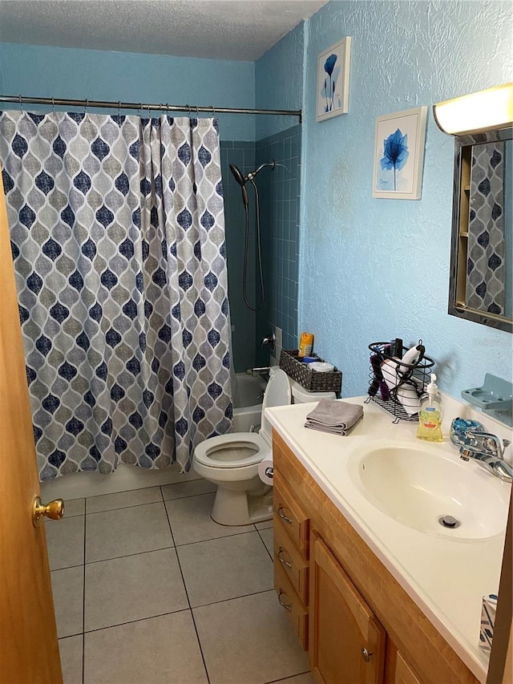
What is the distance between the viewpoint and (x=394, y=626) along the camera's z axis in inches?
47.9

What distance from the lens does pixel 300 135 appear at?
9.24 ft

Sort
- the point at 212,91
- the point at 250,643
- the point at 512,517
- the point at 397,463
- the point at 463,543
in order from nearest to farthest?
the point at 512,517 → the point at 463,543 → the point at 397,463 → the point at 250,643 → the point at 212,91

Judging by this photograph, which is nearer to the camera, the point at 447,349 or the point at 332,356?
the point at 447,349

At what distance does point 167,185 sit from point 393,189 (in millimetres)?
1199

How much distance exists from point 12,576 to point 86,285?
189 centimetres

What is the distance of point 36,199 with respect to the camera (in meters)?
2.63

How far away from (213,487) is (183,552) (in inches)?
23.2

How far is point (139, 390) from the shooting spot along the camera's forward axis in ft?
9.87

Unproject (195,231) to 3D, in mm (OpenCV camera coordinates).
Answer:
(-315, -569, 2842)

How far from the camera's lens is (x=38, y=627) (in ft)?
4.06

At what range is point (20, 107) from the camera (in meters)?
3.15

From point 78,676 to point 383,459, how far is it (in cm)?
133

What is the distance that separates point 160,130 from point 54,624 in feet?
7.08

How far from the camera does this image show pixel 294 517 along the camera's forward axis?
1.81 m

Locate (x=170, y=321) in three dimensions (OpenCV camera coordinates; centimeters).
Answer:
(-45, -11, 290)

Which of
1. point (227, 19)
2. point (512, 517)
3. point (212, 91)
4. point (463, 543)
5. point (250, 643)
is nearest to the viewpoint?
point (512, 517)

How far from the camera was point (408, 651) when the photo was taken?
3.84 ft

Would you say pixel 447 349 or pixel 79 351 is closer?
pixel 447 349

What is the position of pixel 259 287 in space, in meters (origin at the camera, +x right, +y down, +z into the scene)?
(0.02, -0.37, 3.71)

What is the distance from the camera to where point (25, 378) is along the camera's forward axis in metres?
1.29

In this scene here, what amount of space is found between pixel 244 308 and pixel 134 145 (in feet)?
4.71

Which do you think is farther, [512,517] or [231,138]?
[231,138]
